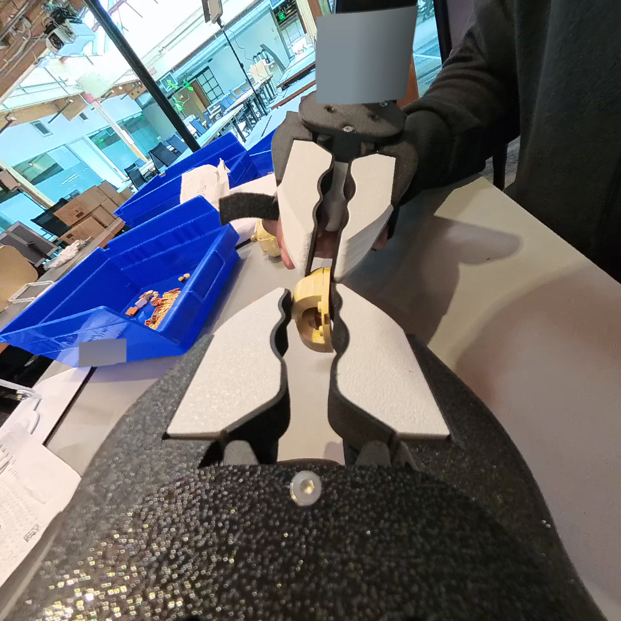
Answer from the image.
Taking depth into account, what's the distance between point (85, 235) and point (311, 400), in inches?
It's about 106.3 in.
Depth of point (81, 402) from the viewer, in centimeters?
Around 35.3 cm.
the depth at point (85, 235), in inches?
About 82.4 in.
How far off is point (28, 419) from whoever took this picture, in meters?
0.372 m.
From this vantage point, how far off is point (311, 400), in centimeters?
Looks like 19.8 cm.
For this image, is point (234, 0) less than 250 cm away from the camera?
no
